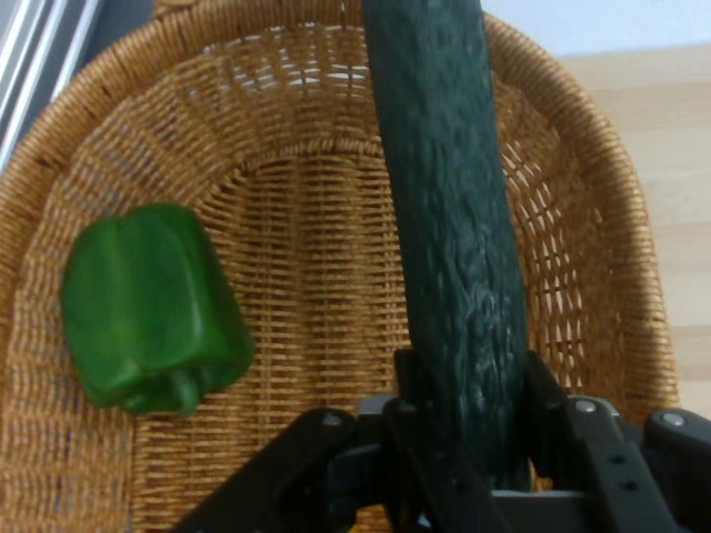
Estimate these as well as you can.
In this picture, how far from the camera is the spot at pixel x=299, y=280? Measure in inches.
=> ~11.9 in
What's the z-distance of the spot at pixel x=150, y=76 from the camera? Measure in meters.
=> ~0.274 m
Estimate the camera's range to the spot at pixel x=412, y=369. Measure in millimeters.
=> ~153 mm
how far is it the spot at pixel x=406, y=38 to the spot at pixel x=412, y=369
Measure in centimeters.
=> ~7.4 cm
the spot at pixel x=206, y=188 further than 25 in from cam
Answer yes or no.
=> no
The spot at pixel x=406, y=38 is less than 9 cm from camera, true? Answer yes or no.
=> no
